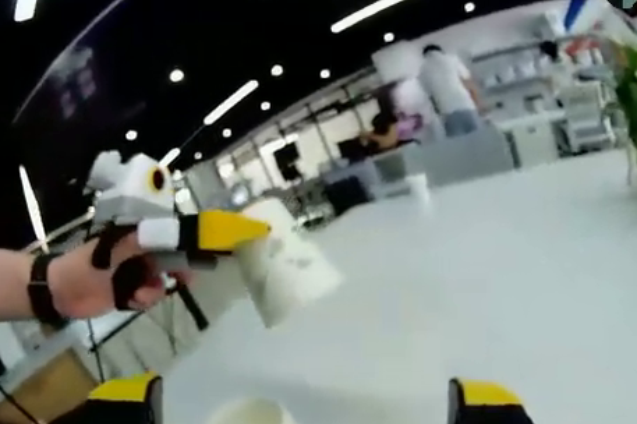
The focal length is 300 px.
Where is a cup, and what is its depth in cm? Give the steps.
Pixel: (289, 274)
Opposite edges: (242, 277), (307, 239)
Size in the image = √((307 − 242)² + (277 − 239)²) = 75 px
Physical size ≈ 5.5 cm
Distance = focal length × physical size / size in the image = 300 × 5.5 / 75 = 22.0 cm
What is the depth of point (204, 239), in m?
0.198
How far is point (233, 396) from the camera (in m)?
0.400
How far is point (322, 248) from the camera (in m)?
0.932
